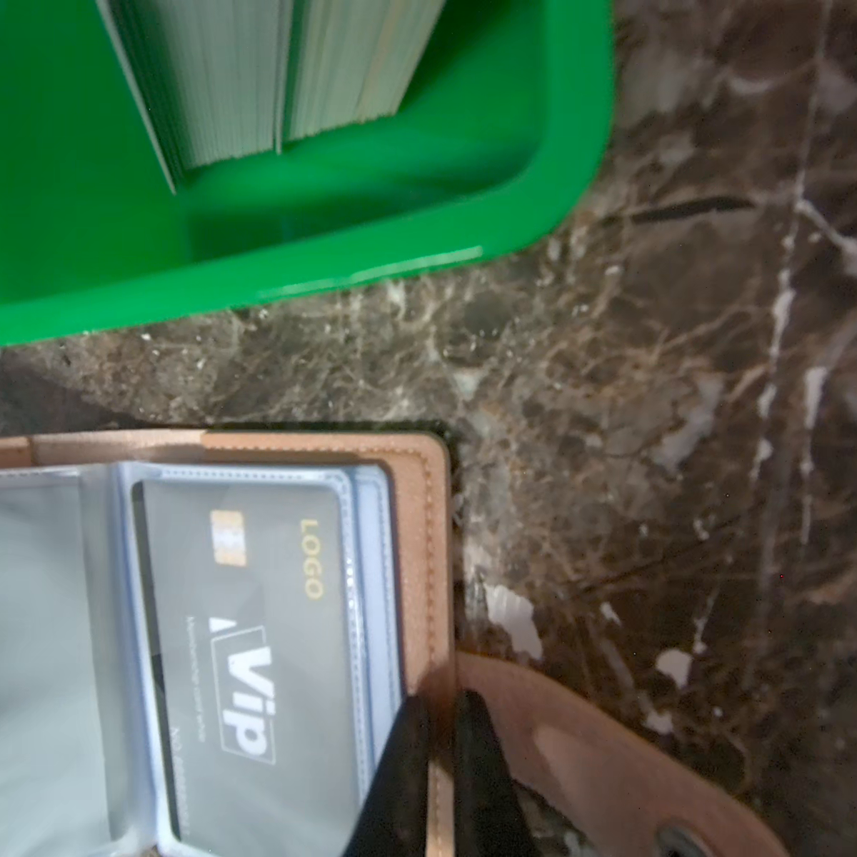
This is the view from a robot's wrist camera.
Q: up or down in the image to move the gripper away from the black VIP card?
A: Down.
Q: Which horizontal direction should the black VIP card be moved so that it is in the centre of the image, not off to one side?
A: Right.
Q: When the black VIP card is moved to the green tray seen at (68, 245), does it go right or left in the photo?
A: Left.
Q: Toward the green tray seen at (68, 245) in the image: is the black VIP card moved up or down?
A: Up.
